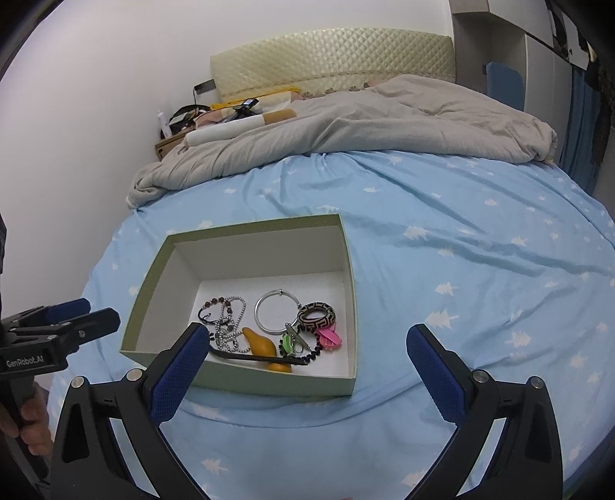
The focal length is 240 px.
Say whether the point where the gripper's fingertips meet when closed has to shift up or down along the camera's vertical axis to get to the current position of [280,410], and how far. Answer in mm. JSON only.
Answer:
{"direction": "down", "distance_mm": 136}

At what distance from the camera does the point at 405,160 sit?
21.01 inches

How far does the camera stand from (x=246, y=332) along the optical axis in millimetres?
288

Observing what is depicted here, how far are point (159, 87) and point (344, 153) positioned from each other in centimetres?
170.9

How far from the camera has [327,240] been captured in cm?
29.7

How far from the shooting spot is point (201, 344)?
3.90 inches

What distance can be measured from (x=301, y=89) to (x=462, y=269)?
1.59 m

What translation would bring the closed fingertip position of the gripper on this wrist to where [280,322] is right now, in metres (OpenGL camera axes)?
(-0.034, -0.051, -0.178)

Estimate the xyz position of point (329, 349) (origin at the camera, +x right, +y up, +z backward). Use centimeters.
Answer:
(2.9, -11.0, -26.9)

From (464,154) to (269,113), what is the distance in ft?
2.32

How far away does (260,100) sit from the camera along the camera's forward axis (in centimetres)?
112.8

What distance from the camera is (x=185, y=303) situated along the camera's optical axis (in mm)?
325

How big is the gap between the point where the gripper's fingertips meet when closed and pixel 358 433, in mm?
171

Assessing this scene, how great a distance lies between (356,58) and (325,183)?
1373 mm

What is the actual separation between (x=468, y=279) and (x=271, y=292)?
0.973 feet

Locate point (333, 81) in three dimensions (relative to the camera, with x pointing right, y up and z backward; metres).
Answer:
(0.194, 1.205, -1.288)

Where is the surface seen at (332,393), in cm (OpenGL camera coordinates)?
(2.7, -13.8, -21.1)

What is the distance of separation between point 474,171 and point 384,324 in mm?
501

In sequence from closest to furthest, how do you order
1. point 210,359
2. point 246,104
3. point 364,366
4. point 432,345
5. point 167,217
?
1. point 432,345
2. point 364,366
3. point 210,359
4. point 167,217
5. point 246,104

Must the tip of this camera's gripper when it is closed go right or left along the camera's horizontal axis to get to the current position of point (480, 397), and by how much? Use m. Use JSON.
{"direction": "right", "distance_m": 0.054}

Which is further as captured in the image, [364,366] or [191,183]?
[191,183]

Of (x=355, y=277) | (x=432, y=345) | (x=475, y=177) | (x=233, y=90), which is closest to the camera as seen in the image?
(x=432, y=345)

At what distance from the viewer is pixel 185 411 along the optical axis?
22.9 centimetres

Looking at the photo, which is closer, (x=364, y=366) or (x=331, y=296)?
(x=364, y=366)

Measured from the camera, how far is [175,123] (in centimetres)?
133.1

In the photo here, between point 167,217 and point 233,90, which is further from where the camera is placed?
point 233,90

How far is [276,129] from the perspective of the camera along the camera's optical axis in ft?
2.04
